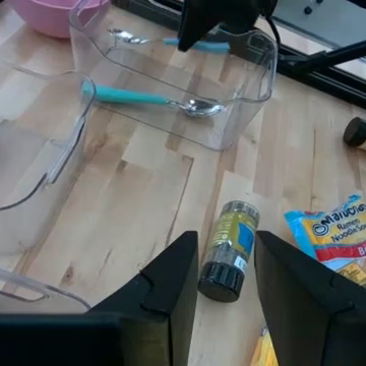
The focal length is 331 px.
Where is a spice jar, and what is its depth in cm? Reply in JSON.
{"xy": [229, 253], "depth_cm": 32.8}
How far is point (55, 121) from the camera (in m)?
0.411
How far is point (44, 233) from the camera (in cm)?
33.0
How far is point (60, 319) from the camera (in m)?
0.035
